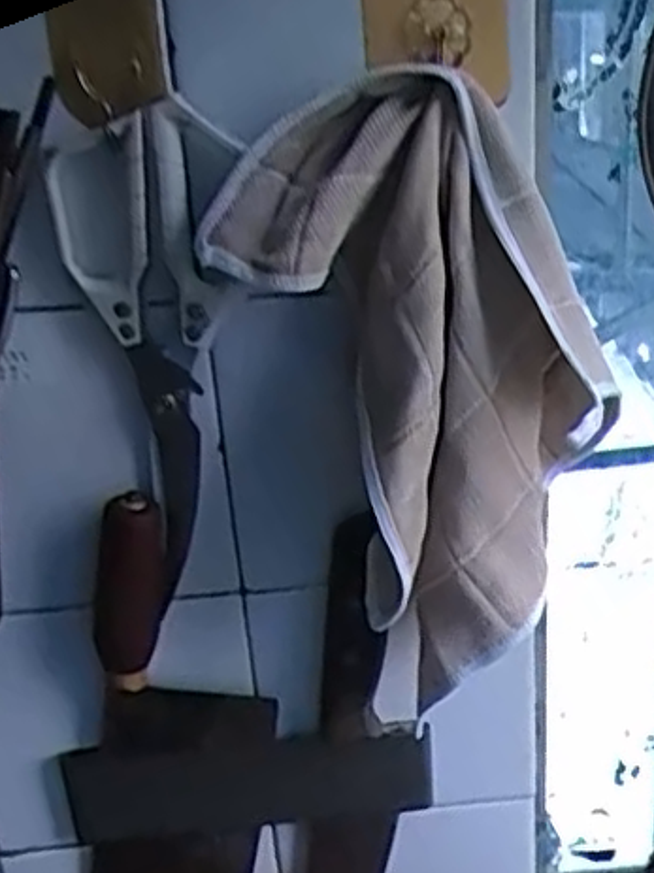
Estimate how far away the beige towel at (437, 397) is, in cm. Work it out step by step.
Edge pixels: (318, 98), (519, 636)
Actual size ≈ 25.0 cm
Size in the image = √((519 − 318)² + (636 − 98)²) = 574 px
Focal length ≈ 1080 px
Distance from the camera = focal length × actual size ÷ size in the image = 1080 × 25.0 ÷ 574 = 47.0 cm
